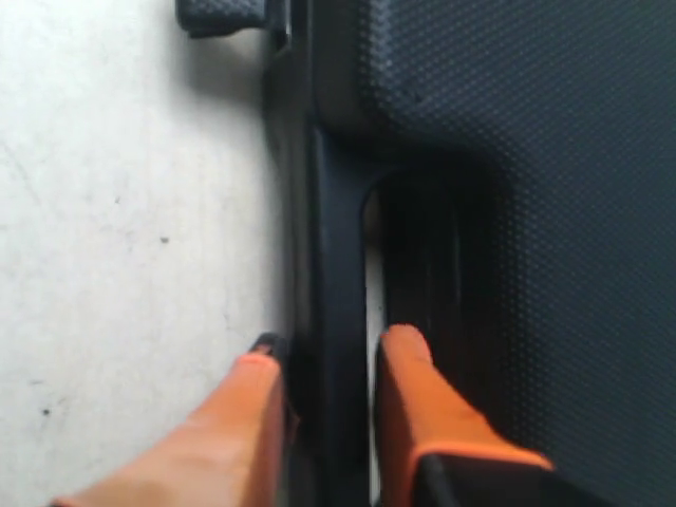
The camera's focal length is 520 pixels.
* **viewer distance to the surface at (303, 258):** 11.0 centimetres.
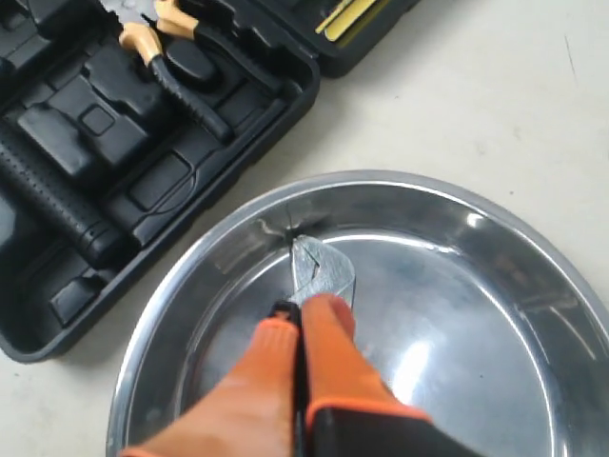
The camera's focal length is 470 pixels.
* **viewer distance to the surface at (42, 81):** 27.0 centimetres.
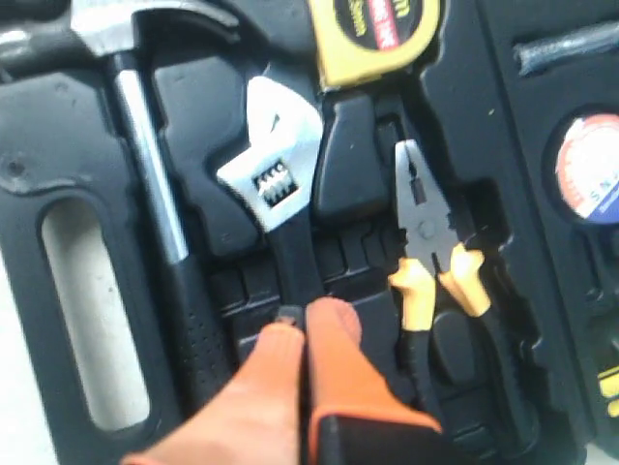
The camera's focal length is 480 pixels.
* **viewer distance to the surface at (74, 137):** 18.0 centimetres.
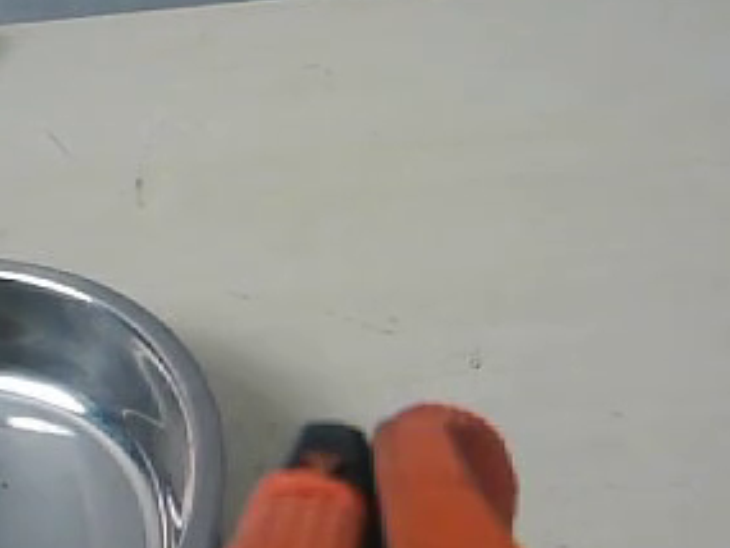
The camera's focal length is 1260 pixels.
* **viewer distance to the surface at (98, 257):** 48.6 centimetres.
